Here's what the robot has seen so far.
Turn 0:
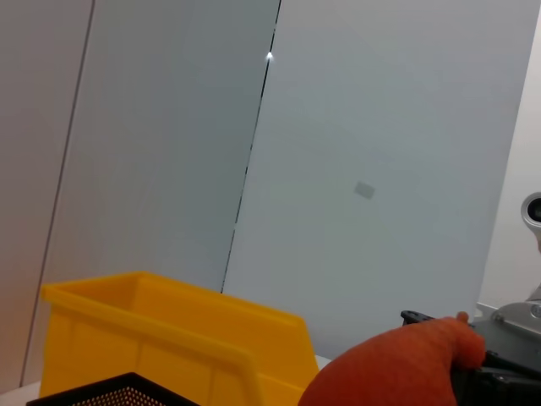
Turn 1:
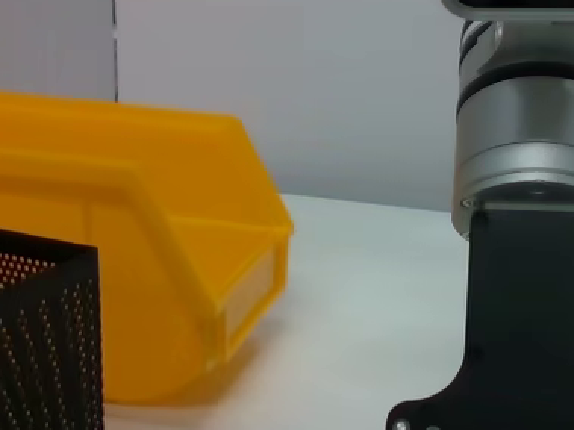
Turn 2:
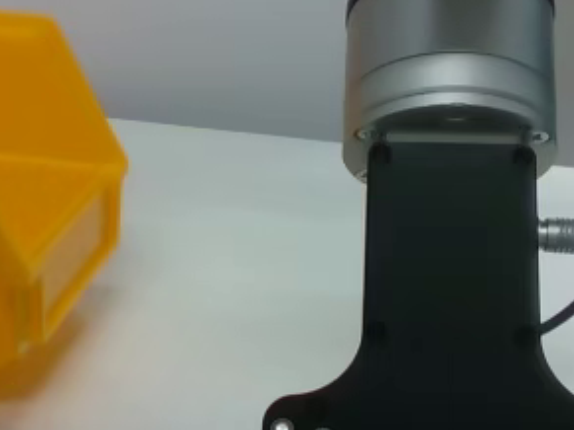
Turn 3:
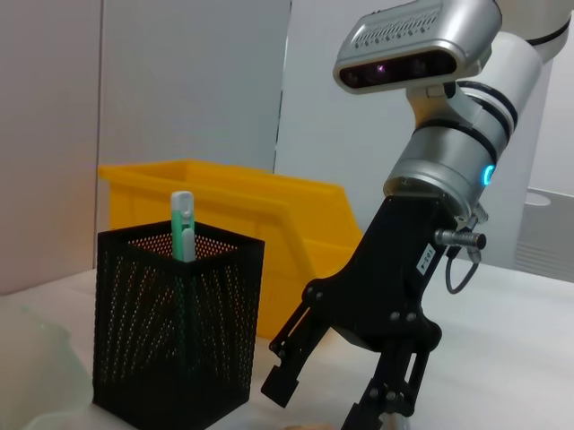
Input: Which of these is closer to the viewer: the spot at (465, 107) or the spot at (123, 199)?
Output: The spot at (465, 107)
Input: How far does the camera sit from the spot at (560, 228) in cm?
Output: 165.6 cm
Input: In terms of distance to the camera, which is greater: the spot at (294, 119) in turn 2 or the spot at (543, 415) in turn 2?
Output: The spot at (294, 119) in turn 2
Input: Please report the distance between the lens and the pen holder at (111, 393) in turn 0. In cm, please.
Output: 29.6 cm
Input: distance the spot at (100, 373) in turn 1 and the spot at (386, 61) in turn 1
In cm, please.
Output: 60.2 cm
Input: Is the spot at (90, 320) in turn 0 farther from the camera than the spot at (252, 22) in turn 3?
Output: No
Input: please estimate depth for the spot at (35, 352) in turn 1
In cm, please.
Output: 29.4 cm
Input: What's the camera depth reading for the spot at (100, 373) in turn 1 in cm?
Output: 32.8 cm
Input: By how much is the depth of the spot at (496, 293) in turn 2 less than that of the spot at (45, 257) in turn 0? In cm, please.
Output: 22.7 cm
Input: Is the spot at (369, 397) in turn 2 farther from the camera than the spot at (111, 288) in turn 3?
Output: No
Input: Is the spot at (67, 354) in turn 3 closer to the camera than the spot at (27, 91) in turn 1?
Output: Yes
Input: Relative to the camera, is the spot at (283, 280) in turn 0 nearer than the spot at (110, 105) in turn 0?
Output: No
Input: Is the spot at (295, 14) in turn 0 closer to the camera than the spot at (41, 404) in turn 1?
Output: No
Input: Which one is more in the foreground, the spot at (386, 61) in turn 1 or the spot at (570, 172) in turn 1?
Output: The spot at (570, 172) in turn 1
